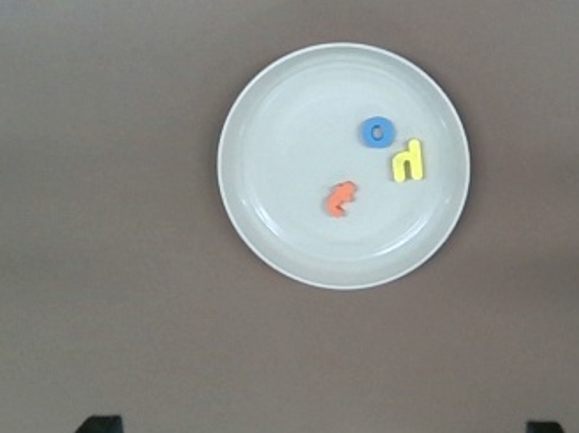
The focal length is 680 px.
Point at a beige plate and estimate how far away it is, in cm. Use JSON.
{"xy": [277, 196], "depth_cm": 56.4}
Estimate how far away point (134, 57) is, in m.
0.544
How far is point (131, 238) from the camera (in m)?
0.581
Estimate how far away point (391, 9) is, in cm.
53.2
